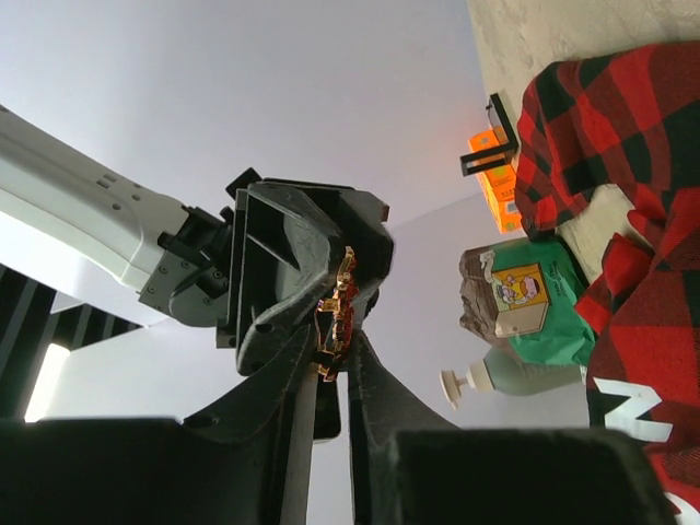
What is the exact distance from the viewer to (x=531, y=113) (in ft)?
1.304

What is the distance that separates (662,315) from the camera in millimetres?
177

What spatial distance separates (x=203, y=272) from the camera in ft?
0.952

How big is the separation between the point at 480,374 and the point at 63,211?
0.526 meters

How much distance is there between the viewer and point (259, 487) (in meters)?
0.054

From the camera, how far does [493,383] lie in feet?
1.945

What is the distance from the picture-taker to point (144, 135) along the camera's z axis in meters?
0.672

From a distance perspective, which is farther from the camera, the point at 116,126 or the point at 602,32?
the point at 116,126

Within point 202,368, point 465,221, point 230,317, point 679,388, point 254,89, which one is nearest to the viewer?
point 679,388

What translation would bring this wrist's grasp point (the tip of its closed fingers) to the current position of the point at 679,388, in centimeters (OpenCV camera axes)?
(14.3, 2.7, 2.8)

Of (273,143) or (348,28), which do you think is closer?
(348,28)

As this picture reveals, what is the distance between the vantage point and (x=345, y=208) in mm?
183

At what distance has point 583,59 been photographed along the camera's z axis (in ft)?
0.861

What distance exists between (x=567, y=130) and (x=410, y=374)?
0.513m

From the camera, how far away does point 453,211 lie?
34.88 inches

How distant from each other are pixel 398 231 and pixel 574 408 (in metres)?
0.472

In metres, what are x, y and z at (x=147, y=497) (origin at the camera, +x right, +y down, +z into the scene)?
(-0.016, 0.017, 0.032)

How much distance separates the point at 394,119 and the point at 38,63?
51.3 centimetres

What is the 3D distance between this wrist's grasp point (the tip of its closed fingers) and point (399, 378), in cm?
62.2

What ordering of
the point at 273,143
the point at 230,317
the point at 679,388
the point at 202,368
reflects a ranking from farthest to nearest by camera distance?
the point at 202,368 > the point at 273,143 > the point at 230,317 > the point at 679,388

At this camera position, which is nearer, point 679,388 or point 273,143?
point 679,388

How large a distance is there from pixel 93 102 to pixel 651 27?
68.7 centimetres

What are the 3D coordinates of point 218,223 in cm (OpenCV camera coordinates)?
(-10.9, -3.3, 33.4)

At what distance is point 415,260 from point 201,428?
2.644ft

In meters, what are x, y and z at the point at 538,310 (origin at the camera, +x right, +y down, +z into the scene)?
(0.206, 0.050, 0.481)

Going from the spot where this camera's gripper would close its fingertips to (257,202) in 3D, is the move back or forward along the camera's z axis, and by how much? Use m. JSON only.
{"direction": "forward", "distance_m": 0.051}

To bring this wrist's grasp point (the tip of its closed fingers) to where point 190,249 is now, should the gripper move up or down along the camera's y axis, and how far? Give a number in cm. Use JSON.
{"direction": "up", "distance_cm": 3.6}
